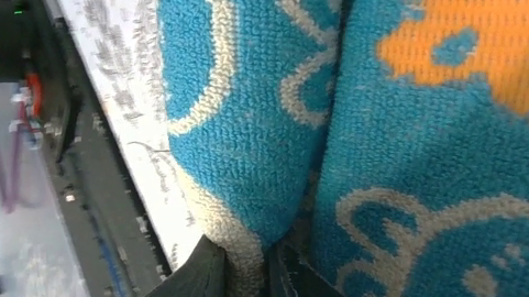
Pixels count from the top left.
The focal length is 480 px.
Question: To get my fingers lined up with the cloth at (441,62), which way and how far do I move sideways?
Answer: Right by 3.8 cm.

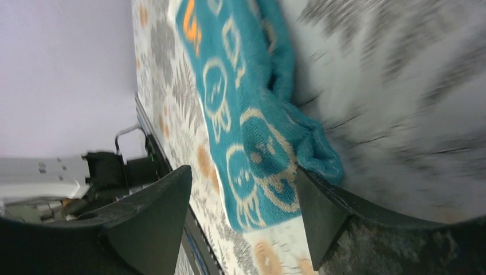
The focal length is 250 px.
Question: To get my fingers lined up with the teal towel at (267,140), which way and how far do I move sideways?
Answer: Right by 1.4 cm.

